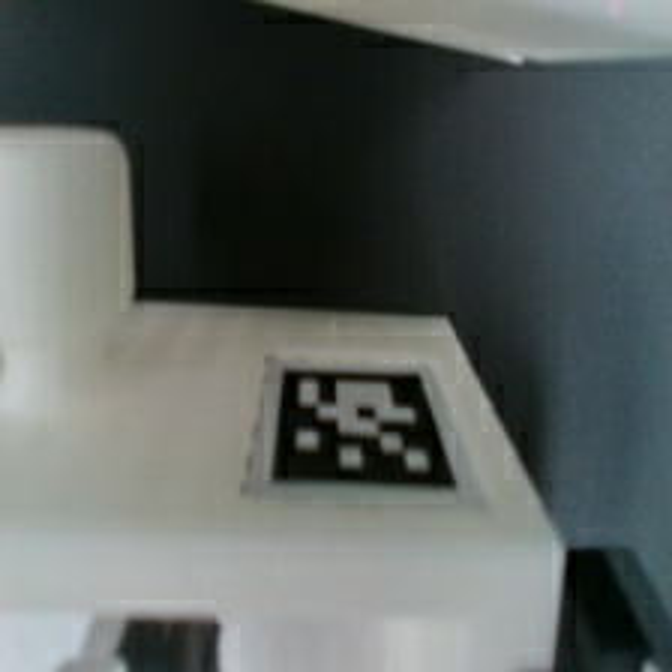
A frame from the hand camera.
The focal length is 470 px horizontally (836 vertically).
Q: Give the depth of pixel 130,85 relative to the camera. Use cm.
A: about 7.7 cm
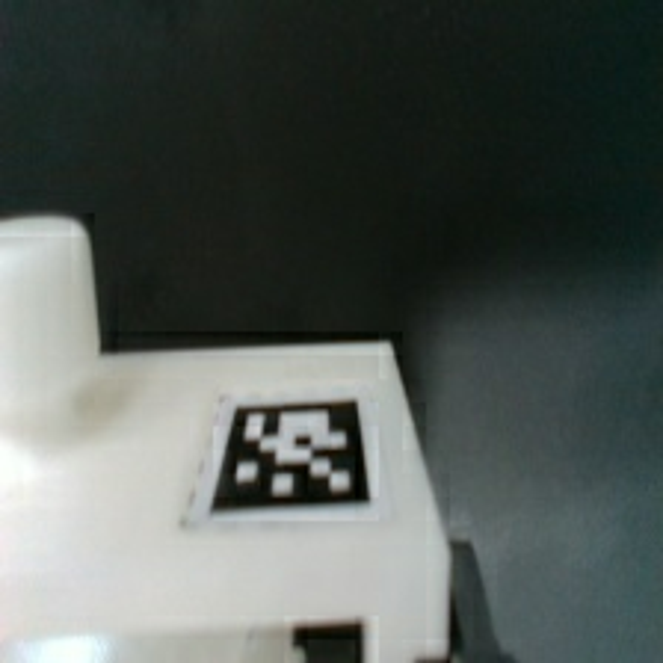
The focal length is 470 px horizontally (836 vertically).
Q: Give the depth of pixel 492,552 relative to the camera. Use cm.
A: about 10.4 cm
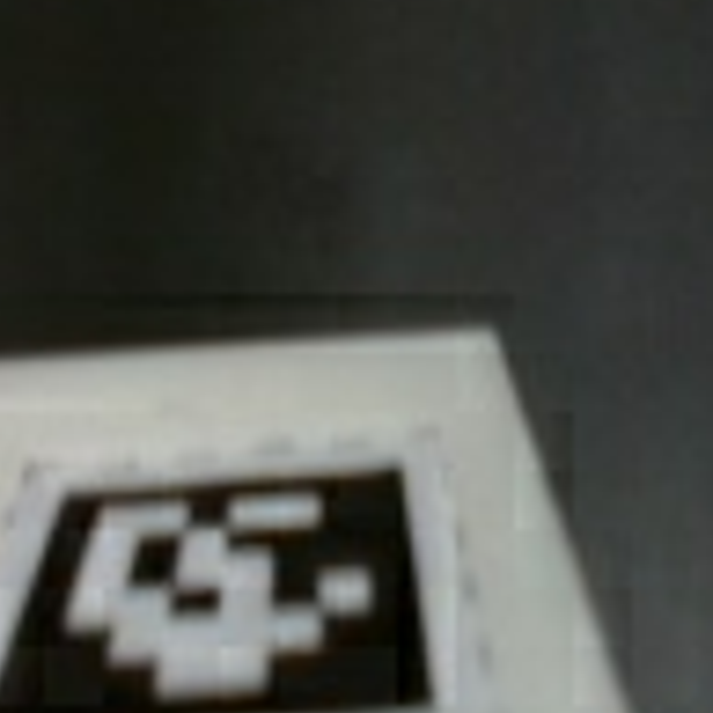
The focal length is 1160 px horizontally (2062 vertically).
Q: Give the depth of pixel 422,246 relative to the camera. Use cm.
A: about 13.8 cm
